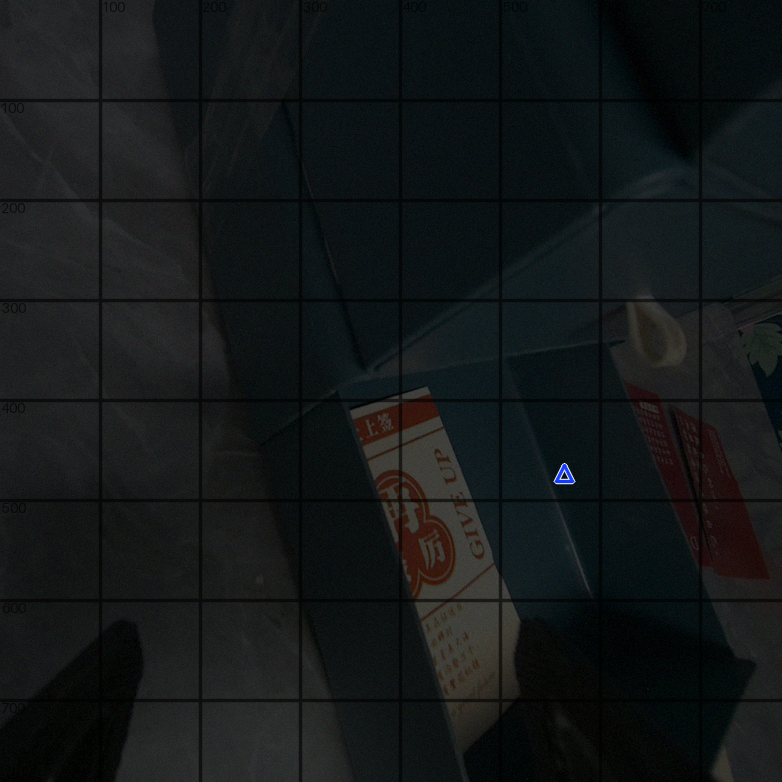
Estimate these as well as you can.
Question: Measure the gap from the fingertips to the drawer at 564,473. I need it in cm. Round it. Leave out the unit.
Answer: 21

